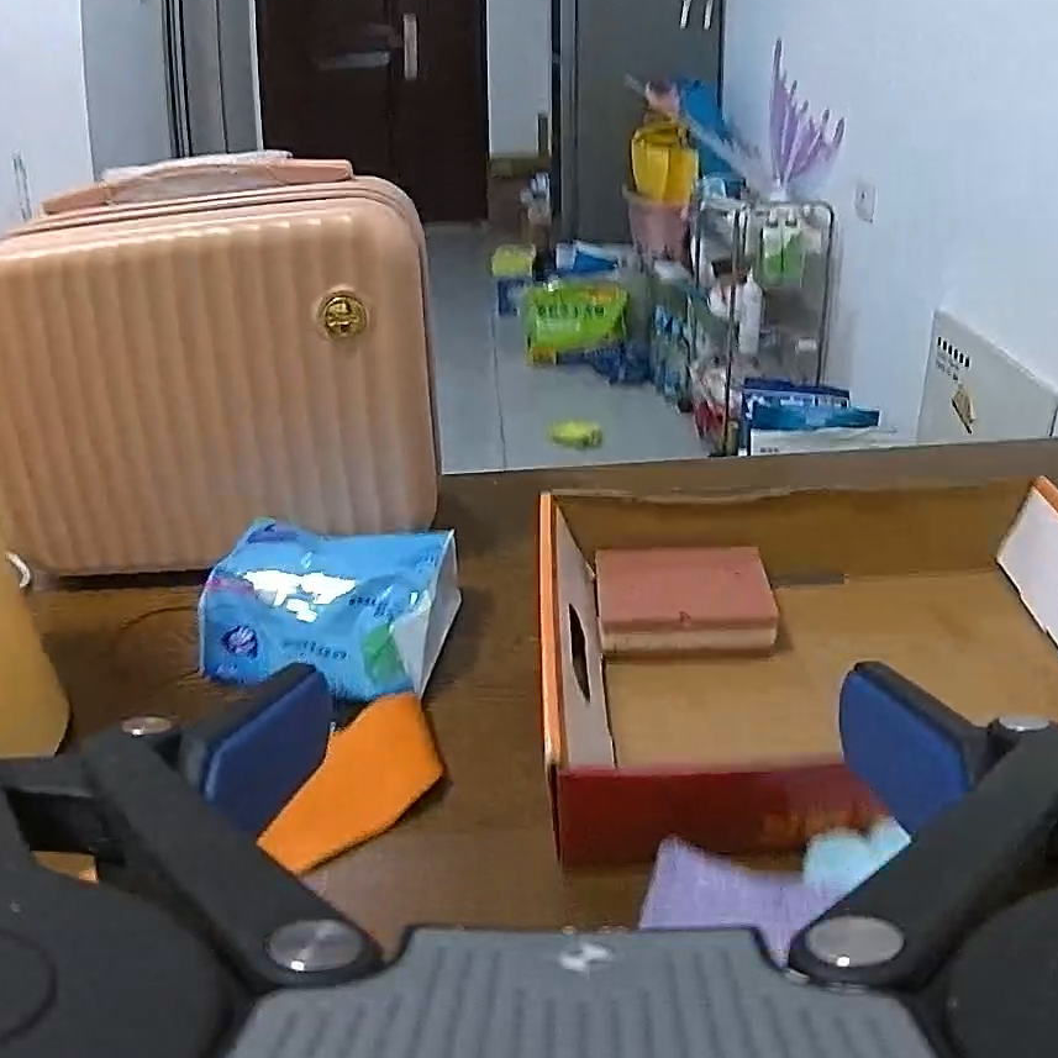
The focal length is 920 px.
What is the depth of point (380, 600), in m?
0.472
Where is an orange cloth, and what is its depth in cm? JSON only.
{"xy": [358, 798], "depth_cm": 40.5}
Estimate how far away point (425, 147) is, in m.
4.490
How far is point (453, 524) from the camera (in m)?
0.645
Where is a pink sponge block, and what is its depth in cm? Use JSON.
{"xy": [685, 596], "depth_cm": 51.0}
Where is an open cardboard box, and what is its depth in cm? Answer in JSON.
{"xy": [793, 524], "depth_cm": 55.5}
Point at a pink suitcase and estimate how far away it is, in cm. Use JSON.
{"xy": [198, 379], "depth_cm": 50.2}
